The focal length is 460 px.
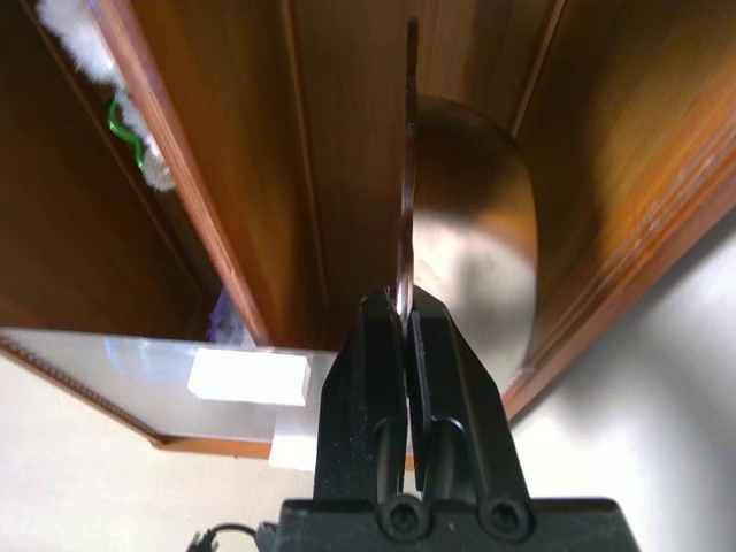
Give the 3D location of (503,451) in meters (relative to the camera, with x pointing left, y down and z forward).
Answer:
(-0.021, 0.026, 0.067)

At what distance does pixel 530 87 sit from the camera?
0.27m

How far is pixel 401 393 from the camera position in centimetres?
7.6

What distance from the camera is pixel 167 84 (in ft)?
0.43

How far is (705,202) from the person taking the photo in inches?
4.80

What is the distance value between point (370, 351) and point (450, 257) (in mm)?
46

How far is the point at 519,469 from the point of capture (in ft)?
0.22

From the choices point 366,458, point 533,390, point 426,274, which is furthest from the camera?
point 533,390

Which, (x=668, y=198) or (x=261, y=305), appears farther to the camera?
(x=261, y=305)

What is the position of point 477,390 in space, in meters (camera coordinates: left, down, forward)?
(-0.019, 0.019, 0.075)

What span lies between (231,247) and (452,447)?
14.7cm

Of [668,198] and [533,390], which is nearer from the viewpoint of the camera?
[668,198]

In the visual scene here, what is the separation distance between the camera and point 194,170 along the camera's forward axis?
0.510ft

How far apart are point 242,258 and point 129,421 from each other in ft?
1.19

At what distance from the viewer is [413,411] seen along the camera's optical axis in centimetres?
7.8

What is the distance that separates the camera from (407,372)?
0.08m

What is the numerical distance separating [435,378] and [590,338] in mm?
136

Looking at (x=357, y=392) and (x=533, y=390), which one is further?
(x=533, y=390)

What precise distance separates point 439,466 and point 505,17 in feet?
0.84

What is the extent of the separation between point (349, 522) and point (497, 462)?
2.4 cm

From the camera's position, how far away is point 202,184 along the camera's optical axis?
6.38 inches

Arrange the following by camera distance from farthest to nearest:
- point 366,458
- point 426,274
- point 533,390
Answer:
point 533,390
point 426,274
point 366,458

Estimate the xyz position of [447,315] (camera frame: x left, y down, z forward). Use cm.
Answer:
(-1.7, 0.8, 9.1)
